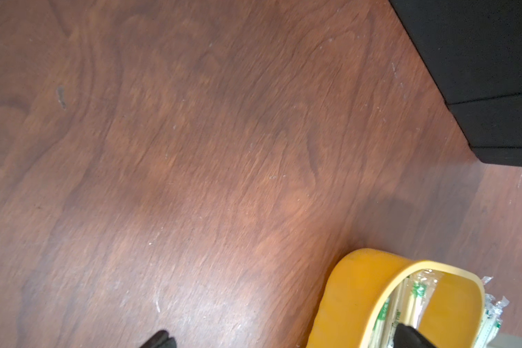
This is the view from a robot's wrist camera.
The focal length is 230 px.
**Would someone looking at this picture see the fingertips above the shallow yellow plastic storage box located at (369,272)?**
no

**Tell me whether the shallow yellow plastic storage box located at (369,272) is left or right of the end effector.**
right

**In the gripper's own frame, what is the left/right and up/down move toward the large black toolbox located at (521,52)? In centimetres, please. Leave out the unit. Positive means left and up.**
(-16.4, 10.1)

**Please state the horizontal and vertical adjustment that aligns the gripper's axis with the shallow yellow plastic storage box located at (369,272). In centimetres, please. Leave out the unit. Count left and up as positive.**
(-6.3, -4.1)

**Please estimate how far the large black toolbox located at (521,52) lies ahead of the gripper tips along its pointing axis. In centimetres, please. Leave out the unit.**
12.7

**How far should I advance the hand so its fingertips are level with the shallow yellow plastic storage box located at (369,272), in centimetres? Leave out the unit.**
7.5

